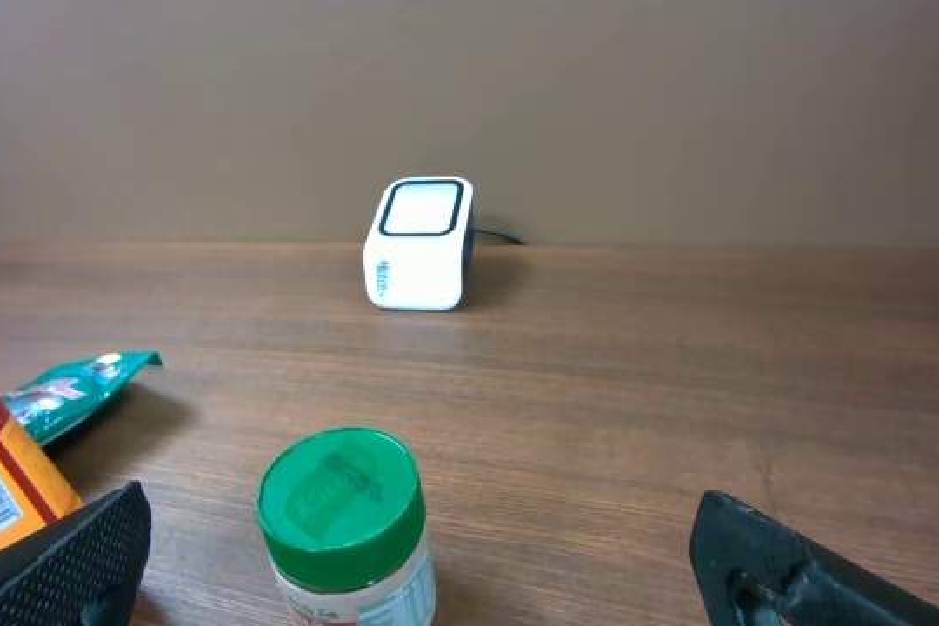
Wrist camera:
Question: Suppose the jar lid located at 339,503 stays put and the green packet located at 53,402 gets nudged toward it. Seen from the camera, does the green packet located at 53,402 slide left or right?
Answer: Right.

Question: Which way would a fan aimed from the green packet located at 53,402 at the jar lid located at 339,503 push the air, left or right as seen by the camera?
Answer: Right.

